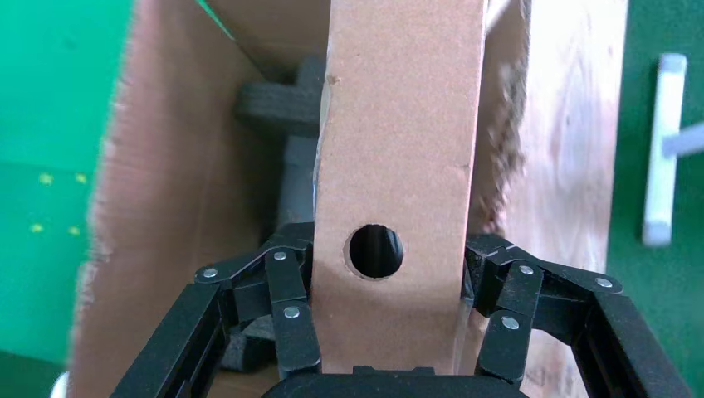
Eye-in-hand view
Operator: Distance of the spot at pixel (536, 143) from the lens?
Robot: 46.9 cm
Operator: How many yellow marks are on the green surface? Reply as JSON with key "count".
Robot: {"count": 4}
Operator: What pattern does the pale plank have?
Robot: Wood grain
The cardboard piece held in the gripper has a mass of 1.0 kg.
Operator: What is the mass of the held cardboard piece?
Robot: The held cardboard piece has a mass of 1.0 kg.
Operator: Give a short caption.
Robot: Gripper holding cardboard over an open box
